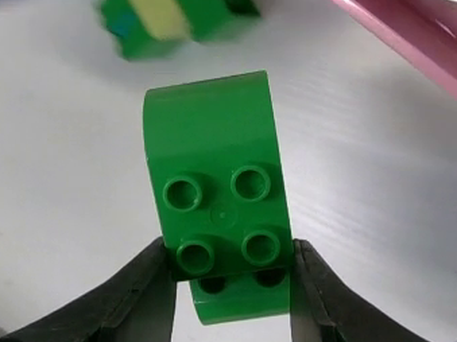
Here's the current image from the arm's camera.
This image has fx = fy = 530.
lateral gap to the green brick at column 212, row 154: left by 4 mm
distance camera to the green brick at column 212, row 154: 125 mm
